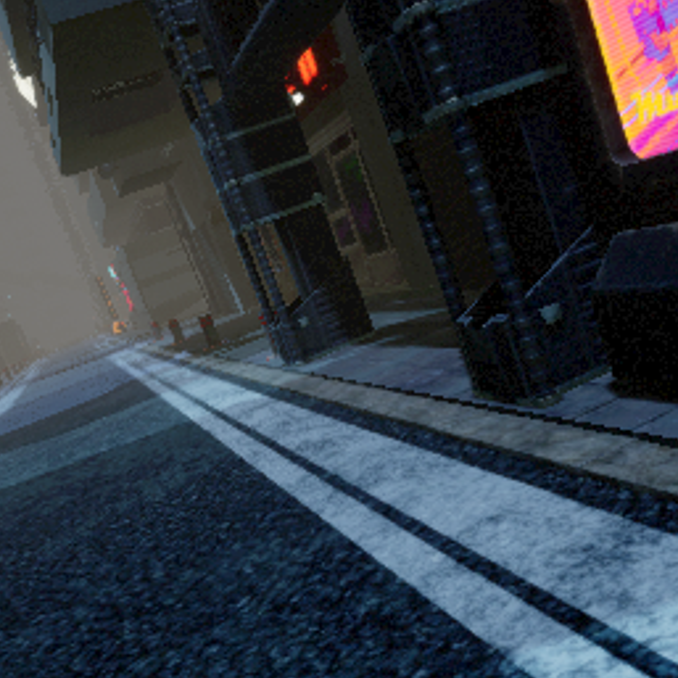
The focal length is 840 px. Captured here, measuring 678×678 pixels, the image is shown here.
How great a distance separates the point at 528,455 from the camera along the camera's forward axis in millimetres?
3532

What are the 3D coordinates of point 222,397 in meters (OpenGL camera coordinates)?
(-1.20, -0.63, -8.62)

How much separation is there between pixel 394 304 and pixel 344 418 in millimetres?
5164

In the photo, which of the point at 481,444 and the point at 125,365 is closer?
the point at 481,444

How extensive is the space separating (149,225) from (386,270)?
2386cm

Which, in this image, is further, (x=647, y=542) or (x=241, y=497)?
(x=241, y=497)

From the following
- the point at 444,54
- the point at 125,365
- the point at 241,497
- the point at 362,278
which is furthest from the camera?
the point at 125,365

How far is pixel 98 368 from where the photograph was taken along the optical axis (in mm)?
22357

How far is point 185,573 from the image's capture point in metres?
3.65

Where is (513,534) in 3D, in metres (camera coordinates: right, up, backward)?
(0.59, -0.68, -2.84)

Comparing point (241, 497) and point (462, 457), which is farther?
point (241, 497)

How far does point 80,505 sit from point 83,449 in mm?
2760

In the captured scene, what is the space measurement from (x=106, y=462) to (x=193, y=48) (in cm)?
658

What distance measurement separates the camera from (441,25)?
3915mm

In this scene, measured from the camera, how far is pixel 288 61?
705cm

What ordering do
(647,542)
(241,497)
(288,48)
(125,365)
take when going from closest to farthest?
(647,542) → (241,497) → (288,48) → (125,365)

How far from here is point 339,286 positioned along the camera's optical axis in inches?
336

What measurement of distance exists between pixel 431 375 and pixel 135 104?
35.8 ft

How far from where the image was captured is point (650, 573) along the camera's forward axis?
2275 millimetres

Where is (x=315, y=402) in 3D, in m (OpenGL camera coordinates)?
(-0.19, -0.53, -6.63)

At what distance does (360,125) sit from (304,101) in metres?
0.72

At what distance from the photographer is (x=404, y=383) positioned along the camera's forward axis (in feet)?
18.7

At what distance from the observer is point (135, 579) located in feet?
12.5
